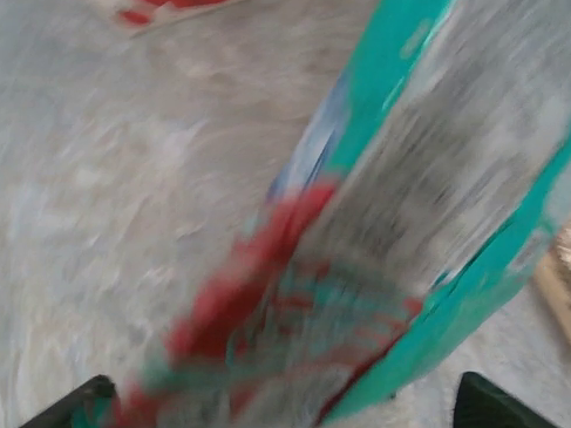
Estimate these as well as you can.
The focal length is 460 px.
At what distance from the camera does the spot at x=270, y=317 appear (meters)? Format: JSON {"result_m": 0.065}
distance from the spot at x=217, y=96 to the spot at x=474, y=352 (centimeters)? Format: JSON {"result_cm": 24.2}
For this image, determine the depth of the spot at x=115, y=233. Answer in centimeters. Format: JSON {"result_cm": 34.7}
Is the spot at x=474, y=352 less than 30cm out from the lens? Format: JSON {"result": true}
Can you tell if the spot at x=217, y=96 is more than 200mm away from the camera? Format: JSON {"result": true}
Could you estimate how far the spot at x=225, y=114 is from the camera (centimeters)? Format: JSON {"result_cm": 33.4}
